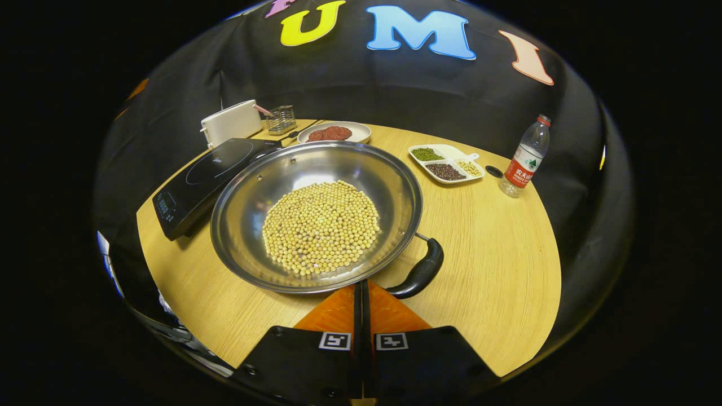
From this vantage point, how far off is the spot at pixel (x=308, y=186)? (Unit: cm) roughly 28.6 cm
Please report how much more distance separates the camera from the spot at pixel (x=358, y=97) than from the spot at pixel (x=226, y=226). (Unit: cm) roughly 35.2 cm
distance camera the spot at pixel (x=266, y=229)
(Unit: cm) roughly 22.9 cm
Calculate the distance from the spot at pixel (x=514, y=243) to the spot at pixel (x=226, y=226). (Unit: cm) roughly 43.7 cm
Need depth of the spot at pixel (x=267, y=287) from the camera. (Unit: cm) roughly 12.1 cm
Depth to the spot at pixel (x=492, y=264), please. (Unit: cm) roughly 20.0 cm
